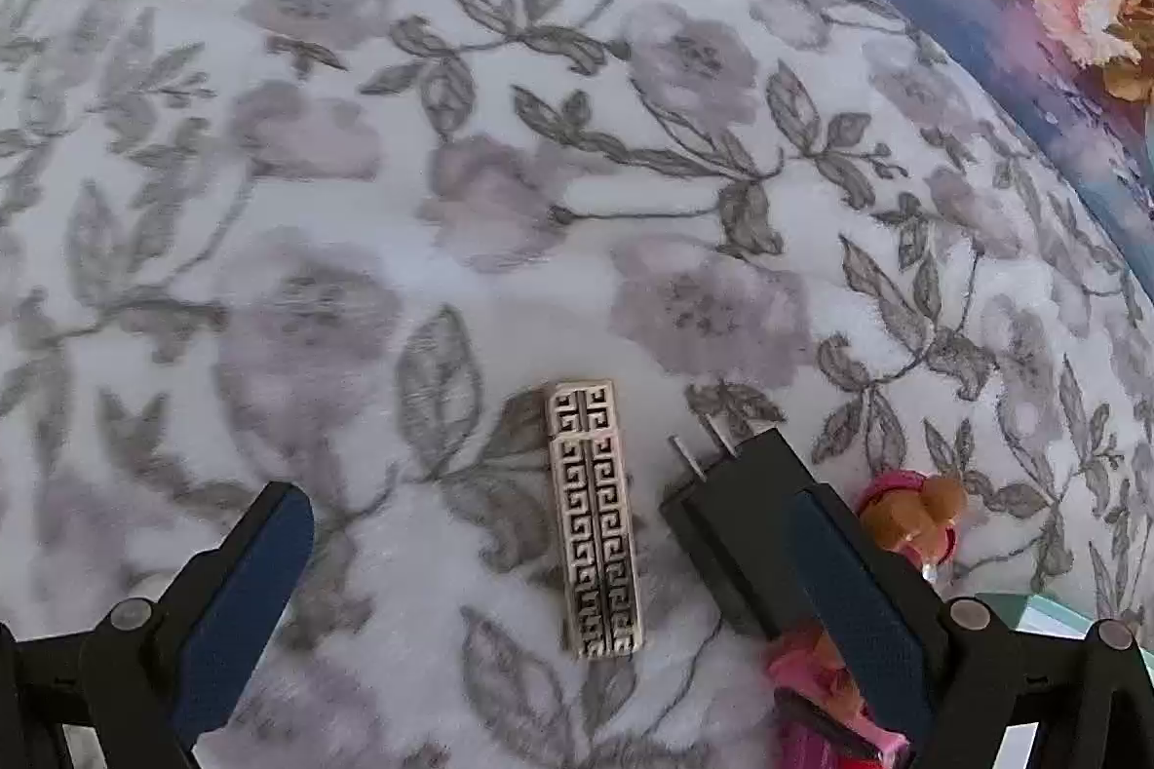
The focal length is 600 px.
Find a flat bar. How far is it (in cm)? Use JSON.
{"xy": [596, 519], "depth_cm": 16.2}
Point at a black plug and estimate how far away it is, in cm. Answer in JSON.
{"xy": [719, 519], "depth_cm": 15.5}
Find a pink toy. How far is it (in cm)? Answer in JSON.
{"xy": [827, 732], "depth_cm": 13.8}
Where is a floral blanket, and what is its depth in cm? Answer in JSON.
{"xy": [255, 139], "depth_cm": 20.2}
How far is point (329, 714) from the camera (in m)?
0.145
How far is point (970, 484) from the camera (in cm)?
19.3
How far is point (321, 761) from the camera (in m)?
0.139
